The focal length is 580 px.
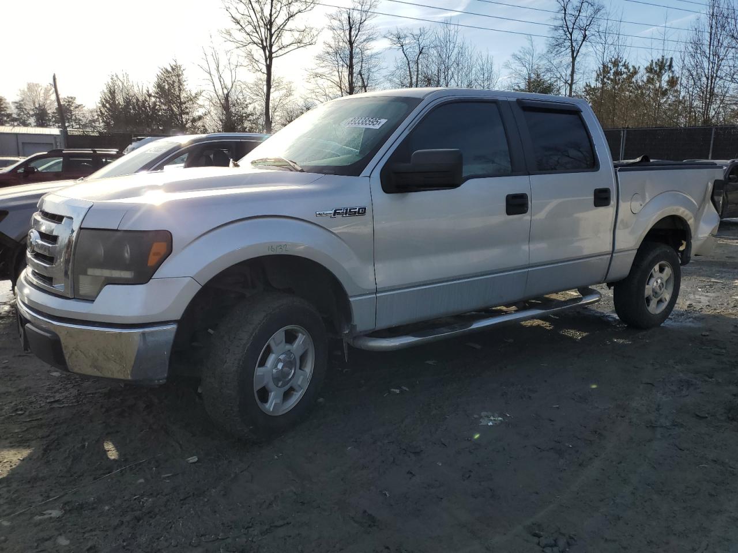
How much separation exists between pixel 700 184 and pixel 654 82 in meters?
32.4

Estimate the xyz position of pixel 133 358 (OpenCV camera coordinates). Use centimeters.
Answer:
(-113, 39, 279)

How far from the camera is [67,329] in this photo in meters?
2.86

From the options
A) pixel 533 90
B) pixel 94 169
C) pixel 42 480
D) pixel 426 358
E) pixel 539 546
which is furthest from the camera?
pixel 533 90

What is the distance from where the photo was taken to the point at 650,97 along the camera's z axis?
3362 cm

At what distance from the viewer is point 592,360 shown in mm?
4766

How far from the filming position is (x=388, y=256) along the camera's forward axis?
3590 millimetres

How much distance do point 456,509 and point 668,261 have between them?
12.9 ft

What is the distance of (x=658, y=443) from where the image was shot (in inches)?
132

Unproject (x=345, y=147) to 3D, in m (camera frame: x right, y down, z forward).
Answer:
(-0.15, -0.83, 3.78)

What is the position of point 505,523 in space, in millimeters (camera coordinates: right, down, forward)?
(610, 1108, 2613)

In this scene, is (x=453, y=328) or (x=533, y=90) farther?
(x=533, y=90)

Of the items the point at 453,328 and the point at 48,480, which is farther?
the point at 453,328

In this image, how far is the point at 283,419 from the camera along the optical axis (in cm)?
332

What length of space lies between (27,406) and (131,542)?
1853 mm

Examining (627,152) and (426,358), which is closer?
(426,358)

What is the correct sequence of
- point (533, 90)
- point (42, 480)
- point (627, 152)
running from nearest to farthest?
point (42, 480) → point (627, 152) → point (533, 90)

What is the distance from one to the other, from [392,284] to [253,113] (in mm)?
32547

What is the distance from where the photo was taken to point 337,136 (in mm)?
3949

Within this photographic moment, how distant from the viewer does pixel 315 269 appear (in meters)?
3.45

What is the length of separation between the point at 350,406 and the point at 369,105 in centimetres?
209

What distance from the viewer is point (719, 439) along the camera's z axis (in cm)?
341

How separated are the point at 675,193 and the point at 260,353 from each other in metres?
4.28
